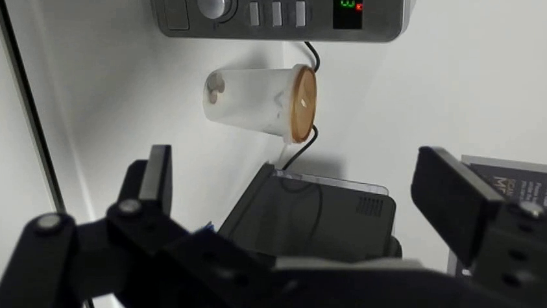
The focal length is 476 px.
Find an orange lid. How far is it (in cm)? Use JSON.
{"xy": [305, 104], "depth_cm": 56.9}
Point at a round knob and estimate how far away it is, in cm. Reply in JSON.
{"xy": [215, 1], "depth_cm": 42.1}
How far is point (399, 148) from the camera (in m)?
0.843
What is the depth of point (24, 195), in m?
0.500
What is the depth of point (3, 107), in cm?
44.9
